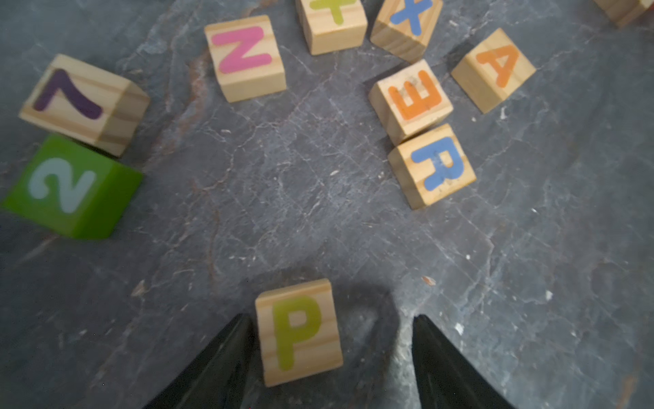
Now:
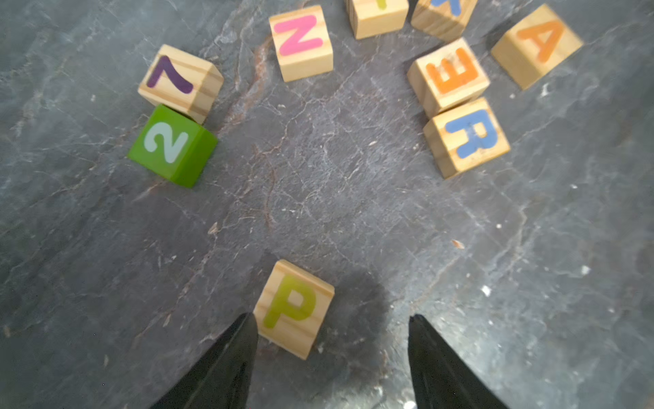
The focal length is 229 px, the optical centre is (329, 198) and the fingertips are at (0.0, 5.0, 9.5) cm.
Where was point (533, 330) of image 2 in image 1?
[506, 365]
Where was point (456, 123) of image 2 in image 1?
[422, 152]
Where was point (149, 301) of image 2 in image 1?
[45, 398]
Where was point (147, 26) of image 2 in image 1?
[40, 27]
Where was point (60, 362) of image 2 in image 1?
out of view
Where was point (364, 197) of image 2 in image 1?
[327, 236]
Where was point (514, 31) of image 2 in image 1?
[473, 54]
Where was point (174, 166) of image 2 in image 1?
[75, 217]
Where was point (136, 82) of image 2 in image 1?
[22, 102]
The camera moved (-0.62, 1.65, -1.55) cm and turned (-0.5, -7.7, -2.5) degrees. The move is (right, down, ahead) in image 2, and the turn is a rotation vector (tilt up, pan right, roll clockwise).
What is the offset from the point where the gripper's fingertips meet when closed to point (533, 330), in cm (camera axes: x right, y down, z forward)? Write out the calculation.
In image 1: (506, 365)
Lens distortion: small
With the camera's turn undone = (506, 365) rotated by (0.5, 7.7, 2.5) degrees = (551, 391)
Shift in y = 391 - 330 = 61 px
Pixels from centre = 391 - 198 = 193 px
Depth = (focal length * move down - pixels from centre * move ahead) / shift = (229 * 1.65 - 193 * (-1.55)) / 61 = (377.85 - (-299.15)) / 61 = 677 / 61 = 11.1 cm
Right of the camera ≈ 9.9 cm
Down from the camera ≈ 6.0 cm
Offset = (right, down, depth) - fingertips = (9.9, 6.0, 11.1) - (0.0, 5.0, 9.5) = (9.9, 1.0, 1.6) cm
Would the fingertips close on that exact spot? no
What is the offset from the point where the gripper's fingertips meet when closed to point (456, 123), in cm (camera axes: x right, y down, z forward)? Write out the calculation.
In image 1: (422, 152)
Lens distortion: small, but non-square pixels can throw off triangulation
Depth by eye ≈ 11.5 cm
Right of the camera ≈ 6.4 cm
Down from the camera ≈ -3.5 cm
Offset = (right, down, depth) - fingertips = (6.4, -3.5, 11.5) - (0.0, 5.0, 9.5) = (6.4, -8.5, 2.0) cm
Would the fingertips close on that exact spot? no
